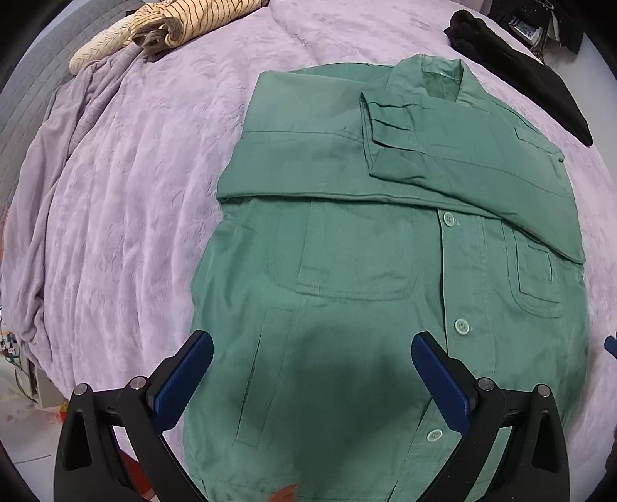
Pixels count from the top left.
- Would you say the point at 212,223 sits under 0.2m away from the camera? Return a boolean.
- false
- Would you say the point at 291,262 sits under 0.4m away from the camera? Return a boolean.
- true
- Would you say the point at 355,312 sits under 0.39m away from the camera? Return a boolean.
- true
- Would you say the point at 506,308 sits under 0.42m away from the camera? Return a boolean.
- true
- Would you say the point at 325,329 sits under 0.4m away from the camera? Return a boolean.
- true
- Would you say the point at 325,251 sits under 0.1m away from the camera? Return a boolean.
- false
